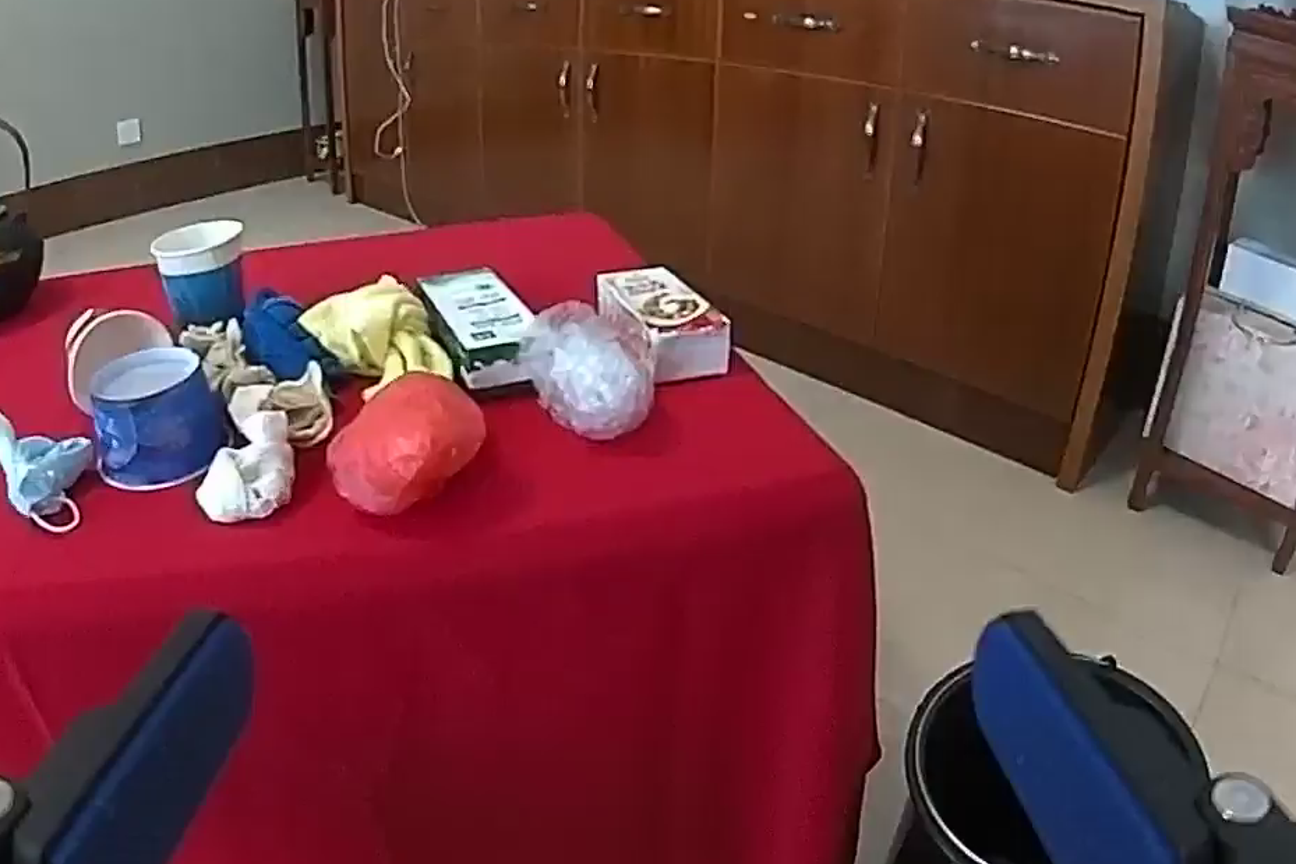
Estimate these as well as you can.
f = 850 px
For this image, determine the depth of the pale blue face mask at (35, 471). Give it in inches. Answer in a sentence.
Seen from the camera, the pale blue face mask at (35, 471) lies at a depth of 15 in.
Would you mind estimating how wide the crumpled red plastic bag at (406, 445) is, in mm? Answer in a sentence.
From the image, the width of the crumpled red plastic bag at (406, 445) is estimated at 76 mm.
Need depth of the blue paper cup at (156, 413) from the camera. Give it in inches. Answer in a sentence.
The blue paper cup at (156, 413) is at a depth of 16 in.
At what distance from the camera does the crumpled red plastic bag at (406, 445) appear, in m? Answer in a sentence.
From where the picture was taken, the crumpled red plastic bag at (406, 445) is about 0.37 m away.
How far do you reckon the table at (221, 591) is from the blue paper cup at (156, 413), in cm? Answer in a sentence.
The table at (221, 591) and the blue paper cup at (156, 413) are 11 cm apart.
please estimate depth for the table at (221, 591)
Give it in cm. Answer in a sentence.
The z-distance from the camera to the table at (221, 591) is 36 cm.
